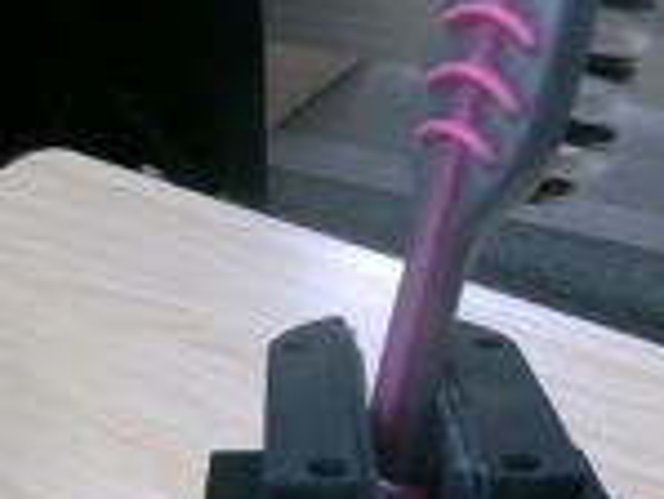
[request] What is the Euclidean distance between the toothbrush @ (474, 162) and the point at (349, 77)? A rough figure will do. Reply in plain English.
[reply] Roughly 2.2 m.
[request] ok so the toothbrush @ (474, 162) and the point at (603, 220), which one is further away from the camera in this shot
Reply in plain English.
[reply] Looks like the point at (603, 220).
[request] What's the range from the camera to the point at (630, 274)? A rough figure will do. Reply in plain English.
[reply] Somewhere near 1.6 m.
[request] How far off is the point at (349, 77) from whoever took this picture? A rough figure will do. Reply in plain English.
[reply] 2.2 m from the camera.
